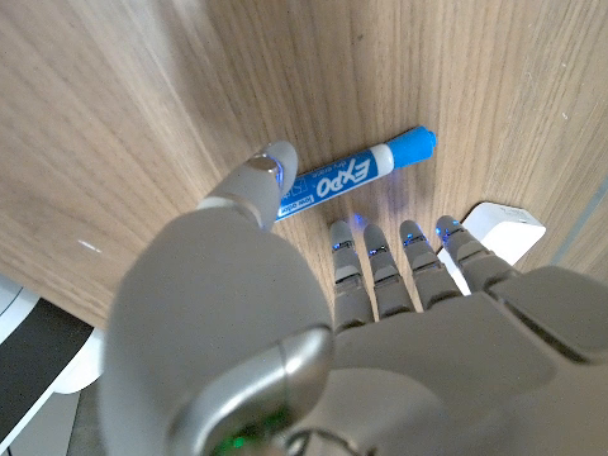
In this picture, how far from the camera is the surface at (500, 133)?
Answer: approx. 186 mm
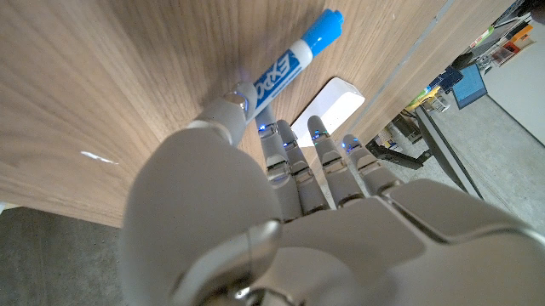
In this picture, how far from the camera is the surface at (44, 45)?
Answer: approx. 94 mm
